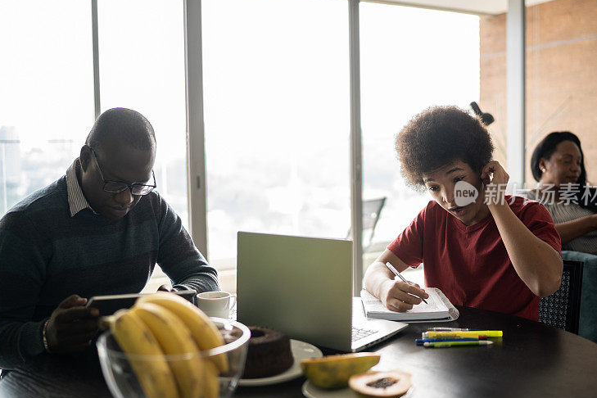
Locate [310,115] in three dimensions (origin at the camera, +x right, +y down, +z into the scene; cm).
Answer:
(8, -56, 374)

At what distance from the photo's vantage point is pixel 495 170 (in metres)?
1.84

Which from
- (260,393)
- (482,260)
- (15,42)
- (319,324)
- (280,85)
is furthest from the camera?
(280,85)

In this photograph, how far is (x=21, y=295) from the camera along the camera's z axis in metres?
1.50

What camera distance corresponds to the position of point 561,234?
123 inches

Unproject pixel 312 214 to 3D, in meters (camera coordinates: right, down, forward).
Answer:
(0.10, 0.11, 3.89)

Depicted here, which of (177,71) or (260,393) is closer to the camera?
(260,393)

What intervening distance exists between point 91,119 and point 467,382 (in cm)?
252

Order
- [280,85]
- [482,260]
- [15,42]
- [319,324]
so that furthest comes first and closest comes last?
[280,85]
[15,42]
[482,260]
[319,324]

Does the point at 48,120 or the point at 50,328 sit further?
the point at 48,120

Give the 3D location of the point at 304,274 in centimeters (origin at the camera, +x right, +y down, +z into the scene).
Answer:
(1, 17, 127)

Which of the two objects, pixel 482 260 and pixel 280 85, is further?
pixel 280 85

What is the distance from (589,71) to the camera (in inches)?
183

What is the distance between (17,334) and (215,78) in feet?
7.33

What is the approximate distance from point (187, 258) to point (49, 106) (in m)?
1.49

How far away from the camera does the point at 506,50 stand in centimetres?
458

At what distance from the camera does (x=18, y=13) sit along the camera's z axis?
2.79m

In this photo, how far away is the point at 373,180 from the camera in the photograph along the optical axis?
392 cm

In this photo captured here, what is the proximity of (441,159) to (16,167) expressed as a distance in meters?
2.18

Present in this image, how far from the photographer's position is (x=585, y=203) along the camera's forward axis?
3.50 meters

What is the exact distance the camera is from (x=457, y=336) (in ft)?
4.38

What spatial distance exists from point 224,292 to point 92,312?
1.22 ft

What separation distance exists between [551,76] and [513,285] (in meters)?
3.39
